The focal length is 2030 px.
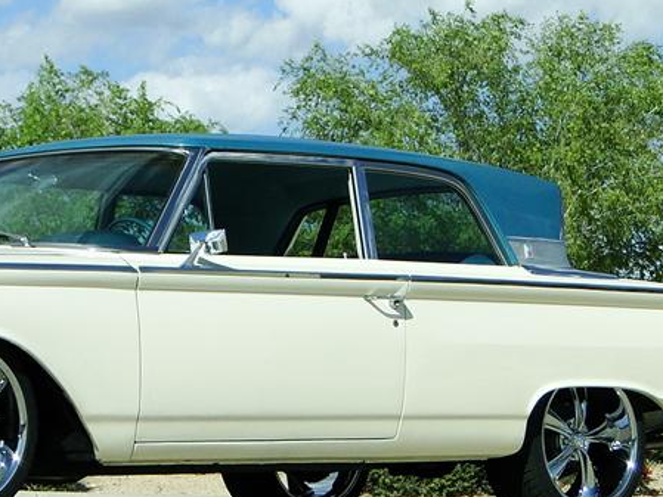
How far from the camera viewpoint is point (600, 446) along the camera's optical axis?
1055 cm

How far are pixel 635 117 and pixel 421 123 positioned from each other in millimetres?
5290

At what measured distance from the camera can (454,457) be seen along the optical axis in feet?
32.0

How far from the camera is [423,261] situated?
999 centimetres

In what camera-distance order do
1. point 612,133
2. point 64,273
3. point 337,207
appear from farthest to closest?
point 612,133 > point 337,207 > point 64,273

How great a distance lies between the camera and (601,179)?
1824 inches

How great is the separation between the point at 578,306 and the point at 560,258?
1.82ft

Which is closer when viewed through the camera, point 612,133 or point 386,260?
point 386,260

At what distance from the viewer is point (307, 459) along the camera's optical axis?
9.13 metres

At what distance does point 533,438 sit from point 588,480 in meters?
0.49

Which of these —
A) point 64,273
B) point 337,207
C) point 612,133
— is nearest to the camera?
point 64,273

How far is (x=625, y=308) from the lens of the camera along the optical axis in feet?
34.3

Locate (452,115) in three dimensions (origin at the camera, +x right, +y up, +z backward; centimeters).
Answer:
(283, 311, -4797)

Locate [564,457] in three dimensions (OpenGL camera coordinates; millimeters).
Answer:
(1171, -1055, -10311)

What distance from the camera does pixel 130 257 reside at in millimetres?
8649

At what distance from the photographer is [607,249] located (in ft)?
153

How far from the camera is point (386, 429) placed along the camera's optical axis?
30.7 ft

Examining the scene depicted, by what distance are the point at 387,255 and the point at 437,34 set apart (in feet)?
125

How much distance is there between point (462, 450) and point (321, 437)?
3.02 feet

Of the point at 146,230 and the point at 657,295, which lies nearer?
the point at 146,230

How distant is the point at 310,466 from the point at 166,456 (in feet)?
3.04

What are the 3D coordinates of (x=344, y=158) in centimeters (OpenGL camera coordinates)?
(6, 44, -989)

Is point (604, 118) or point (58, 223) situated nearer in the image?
point (58, 223)
